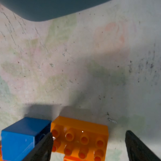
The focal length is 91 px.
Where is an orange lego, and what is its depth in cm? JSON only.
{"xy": [79, 138], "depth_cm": 9.4}
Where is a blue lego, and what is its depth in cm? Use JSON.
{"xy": [23, 136], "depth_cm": 9.4}
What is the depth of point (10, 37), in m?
0.120
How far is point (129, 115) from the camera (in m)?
0.108
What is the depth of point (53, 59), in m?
0.115
